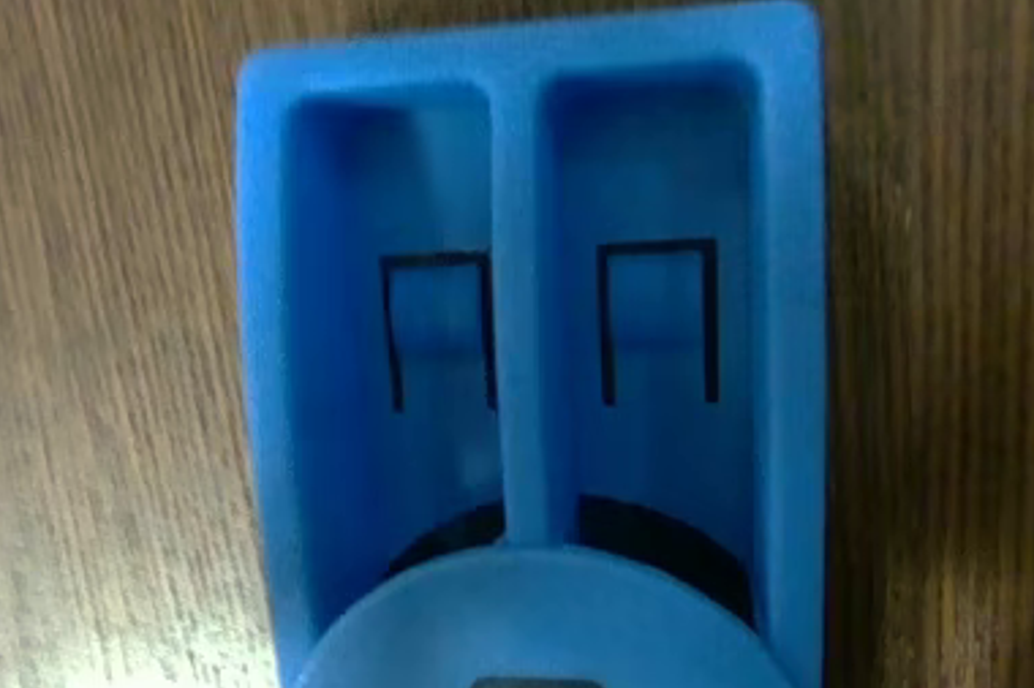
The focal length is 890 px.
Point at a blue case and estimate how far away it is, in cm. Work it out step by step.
Location: (529, 191)
Endpoints: (253, 478), (822, 468)
Span in pixels = √((822 - 253)² + (478 - 468)²) = 569 px
Actual span ≈ 5.1 cm
Depth = focal length × actual span / span in pixels = 890 × 5.1 / 569 = 8.0 cm
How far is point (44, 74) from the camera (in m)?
0.103
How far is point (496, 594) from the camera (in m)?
0.078
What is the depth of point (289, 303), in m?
0.080
